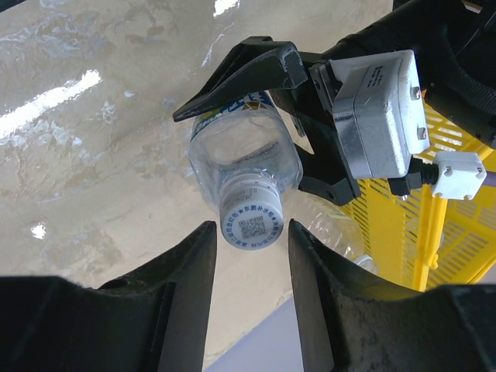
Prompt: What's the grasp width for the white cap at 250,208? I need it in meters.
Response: 0.028 m

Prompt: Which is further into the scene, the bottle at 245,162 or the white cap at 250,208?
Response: The bottle

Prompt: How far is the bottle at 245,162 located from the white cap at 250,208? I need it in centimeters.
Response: 4.4 cm

